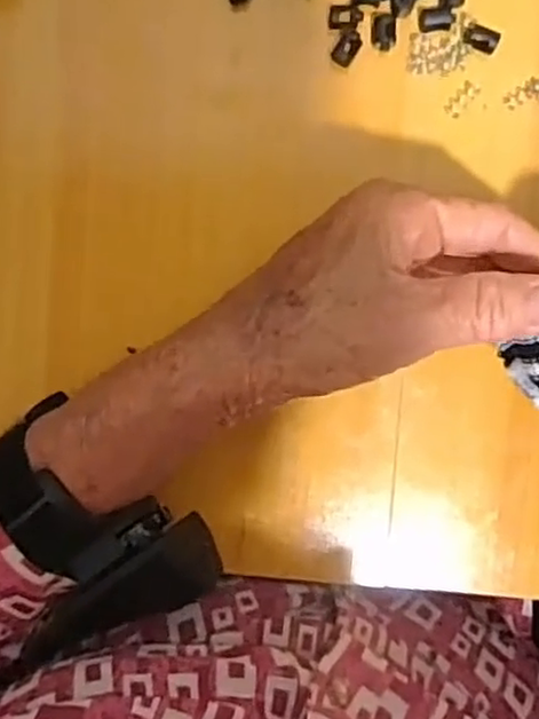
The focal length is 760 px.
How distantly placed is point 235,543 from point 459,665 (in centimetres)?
11.9

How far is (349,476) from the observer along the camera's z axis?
355 mm

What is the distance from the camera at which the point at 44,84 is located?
1.103ft

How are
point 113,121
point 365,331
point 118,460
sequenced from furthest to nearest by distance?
point 113,121 → point 118,460 → point 365,331

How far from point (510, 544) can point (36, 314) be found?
240mm

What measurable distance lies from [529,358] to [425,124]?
0.122 meters

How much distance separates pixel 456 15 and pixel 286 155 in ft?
0.307

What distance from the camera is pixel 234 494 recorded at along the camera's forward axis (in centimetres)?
35.3

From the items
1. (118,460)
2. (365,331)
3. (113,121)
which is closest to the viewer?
(365,331)

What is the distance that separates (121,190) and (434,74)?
14.7 cm

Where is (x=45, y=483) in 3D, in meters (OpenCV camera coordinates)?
(-0.083, 0.045, 0.279)

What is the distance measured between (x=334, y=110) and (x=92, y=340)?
0.150 m

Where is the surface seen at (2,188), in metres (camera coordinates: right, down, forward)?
(-0.122, -0.078, 0.341)

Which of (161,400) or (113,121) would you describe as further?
(113,121)

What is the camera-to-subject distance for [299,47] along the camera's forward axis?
337mm

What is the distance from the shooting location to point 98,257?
1.127 feet

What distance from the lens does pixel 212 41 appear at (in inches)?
13.33

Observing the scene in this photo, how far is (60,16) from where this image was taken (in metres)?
0.336

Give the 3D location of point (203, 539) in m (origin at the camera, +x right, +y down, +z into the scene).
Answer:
(-0.027, 0.072, 0.309)

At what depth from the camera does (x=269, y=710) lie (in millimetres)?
297

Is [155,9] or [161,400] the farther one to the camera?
[155,9]

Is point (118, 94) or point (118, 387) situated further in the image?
point (118, 94)

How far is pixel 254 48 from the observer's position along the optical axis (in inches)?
13.33
